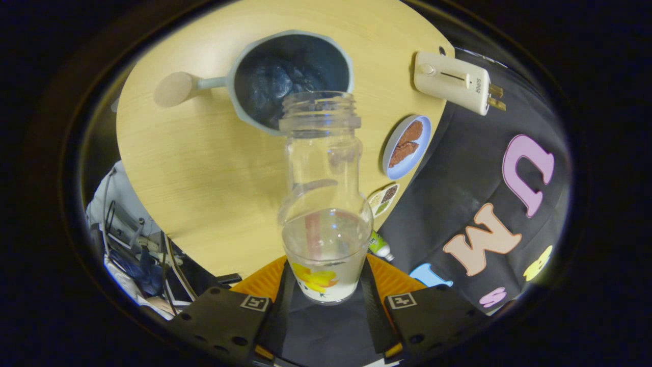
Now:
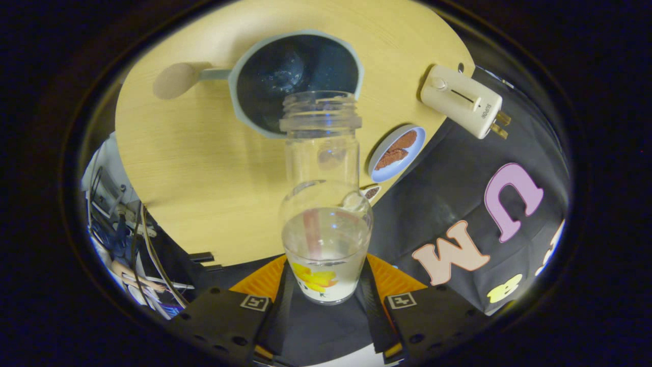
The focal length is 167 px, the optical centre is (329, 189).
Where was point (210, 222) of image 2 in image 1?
[232, 242]
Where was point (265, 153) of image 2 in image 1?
[275, 164]
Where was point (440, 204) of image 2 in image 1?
[461, 191]
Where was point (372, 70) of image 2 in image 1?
[360, 65]
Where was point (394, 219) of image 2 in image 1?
[419, 215]
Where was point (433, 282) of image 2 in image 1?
[468, 273]
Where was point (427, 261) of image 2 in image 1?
[460, 252]
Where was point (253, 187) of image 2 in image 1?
[270, 201]
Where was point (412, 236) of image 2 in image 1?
[440, 229]
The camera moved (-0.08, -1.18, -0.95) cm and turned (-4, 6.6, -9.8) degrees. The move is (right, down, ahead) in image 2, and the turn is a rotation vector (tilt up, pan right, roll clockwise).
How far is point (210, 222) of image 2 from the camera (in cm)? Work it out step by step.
Same point in image 1: (232, 242)
Lens distortion: too large to triangulate
Depth ~ 29.4 cm
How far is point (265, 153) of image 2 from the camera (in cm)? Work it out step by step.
Same point in image 1: (275, 164)
Lens distortion: too large to triangulate
Depth ~ 23.8 cm
